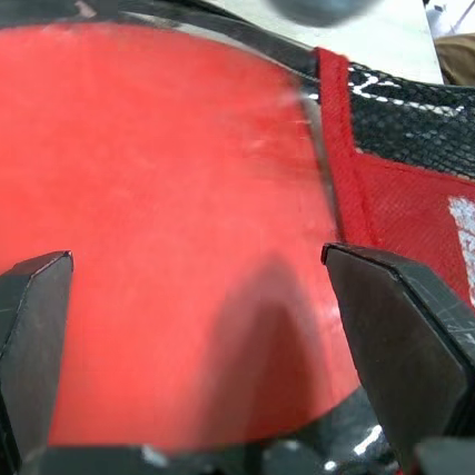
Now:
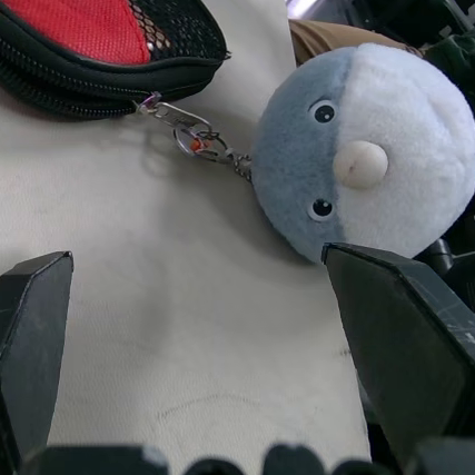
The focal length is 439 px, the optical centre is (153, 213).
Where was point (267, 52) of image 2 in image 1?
hidden
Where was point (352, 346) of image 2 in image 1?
on the gripper
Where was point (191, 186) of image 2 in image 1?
hidden
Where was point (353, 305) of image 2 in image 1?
on the gripper
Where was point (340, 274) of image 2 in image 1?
on the gripper
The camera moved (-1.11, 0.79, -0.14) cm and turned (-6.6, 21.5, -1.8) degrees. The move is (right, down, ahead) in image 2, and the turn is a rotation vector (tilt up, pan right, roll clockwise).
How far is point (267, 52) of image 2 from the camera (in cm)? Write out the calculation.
Match in image 1: hidden, so can't triangulate
Depth by eye: about 26.4 cm
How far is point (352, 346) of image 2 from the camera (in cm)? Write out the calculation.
Match in image 1: it moves with the camera, so can't triangulate
Depth by eye: about 9.4 cm
